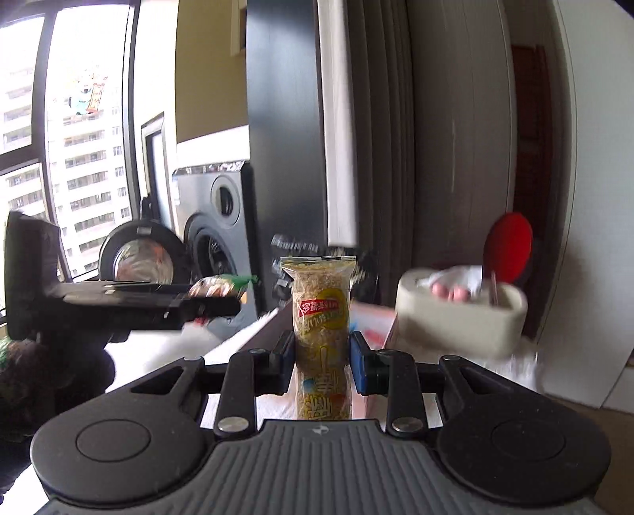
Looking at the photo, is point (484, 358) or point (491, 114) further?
point (491, 114)

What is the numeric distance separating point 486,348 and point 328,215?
437mm

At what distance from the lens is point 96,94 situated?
1.330m

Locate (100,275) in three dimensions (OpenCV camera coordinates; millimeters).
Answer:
(-1068, 37, 1140)

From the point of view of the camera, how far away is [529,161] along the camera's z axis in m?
0.916

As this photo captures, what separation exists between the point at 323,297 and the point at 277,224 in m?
0.793

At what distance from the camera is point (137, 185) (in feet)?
5.726

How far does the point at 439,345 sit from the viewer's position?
47.5 centimetres

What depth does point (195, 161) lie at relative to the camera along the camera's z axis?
114.5cm

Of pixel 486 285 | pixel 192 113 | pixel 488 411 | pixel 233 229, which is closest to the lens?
pixel 488 411

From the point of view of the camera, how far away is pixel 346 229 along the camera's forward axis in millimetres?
626

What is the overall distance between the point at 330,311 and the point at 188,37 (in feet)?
5.371

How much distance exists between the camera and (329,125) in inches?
22.73

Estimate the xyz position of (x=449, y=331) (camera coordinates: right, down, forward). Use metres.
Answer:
(0.216, 0.107, 0.455)

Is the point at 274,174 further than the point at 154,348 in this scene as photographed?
No

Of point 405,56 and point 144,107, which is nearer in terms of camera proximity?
point 405,56

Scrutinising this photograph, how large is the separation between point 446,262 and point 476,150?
36.3 cm

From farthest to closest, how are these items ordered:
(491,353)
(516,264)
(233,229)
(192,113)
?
(192,113) > (233,229) > (516,264) > (491,353)

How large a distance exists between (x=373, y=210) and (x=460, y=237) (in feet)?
1.142

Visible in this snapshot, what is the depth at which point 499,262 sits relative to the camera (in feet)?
2.243

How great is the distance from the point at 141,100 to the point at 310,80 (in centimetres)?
153.9

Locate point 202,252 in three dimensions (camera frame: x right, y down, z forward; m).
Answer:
(-0.563, -0.071, 1.329)

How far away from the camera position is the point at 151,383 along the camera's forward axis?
0.073m
